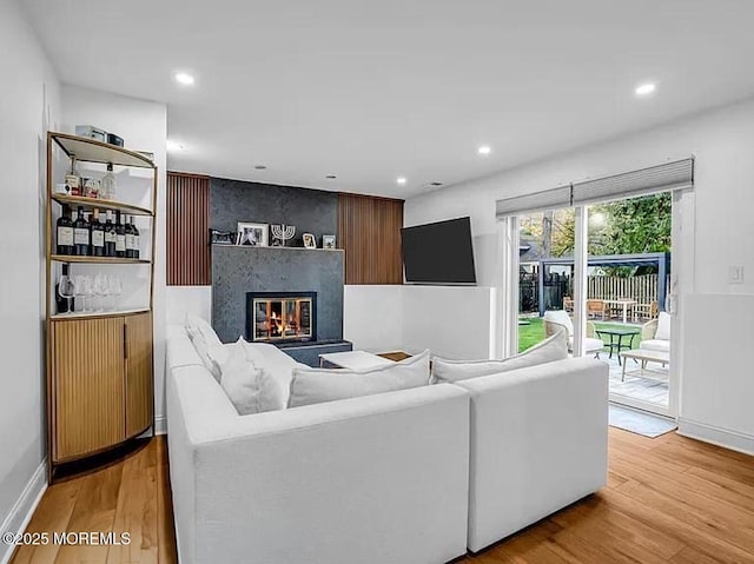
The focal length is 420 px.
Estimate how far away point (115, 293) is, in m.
2.78
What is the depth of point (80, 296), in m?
2.55
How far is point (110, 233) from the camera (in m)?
2.66
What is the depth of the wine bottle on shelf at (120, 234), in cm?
272.1
